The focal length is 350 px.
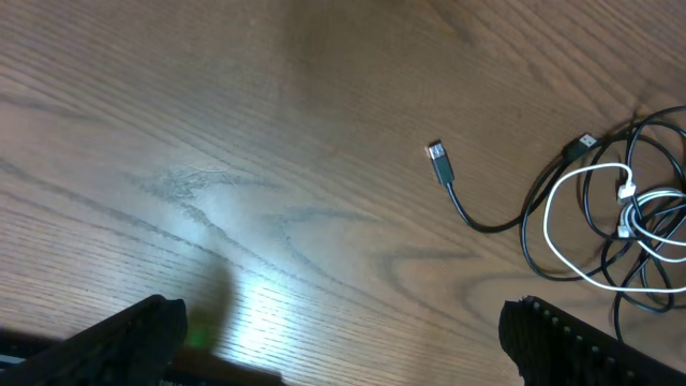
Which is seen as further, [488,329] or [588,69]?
[488,329]

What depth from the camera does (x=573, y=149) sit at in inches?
13.91

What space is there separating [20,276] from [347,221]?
28.0cm

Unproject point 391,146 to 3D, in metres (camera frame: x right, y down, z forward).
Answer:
(0.042, -0.043, 0.322)

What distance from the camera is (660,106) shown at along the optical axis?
0.37m

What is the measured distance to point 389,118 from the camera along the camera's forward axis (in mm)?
315

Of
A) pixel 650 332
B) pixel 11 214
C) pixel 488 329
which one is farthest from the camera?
pixel 650 332

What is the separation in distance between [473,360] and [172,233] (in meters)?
0.35

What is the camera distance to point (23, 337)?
300mm

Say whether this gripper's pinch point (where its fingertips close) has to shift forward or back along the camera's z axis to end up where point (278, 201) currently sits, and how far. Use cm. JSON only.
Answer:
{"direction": "forward", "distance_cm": 21.9}

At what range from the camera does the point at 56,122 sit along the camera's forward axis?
0.27 m

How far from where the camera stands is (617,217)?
1.277 feet

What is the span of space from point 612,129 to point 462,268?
215mm

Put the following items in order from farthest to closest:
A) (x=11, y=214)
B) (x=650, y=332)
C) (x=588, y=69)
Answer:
(x=650, y=332) → (x=588, y=69) → (x=11, y=214)

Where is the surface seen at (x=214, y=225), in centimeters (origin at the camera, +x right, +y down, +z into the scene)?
(-11.6, 2.9, 30.8)

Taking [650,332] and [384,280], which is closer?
[384,280]

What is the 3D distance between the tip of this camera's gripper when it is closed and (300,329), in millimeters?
276

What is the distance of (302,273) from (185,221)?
0.380ft

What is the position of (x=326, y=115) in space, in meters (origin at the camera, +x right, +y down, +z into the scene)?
(-0.017, -0.068, 0.304)

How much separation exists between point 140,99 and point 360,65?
0.594ft

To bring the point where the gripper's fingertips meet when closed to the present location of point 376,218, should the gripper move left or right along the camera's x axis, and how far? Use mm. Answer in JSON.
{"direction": "right", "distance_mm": 31}

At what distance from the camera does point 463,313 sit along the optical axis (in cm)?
38.0

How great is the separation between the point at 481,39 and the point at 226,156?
0.822ft

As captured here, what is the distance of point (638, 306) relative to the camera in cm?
42.4

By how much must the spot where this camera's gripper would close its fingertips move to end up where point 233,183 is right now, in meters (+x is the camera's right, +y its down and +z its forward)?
(-0.097, -0.042, 0.208)

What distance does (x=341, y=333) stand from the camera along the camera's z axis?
0.36 m
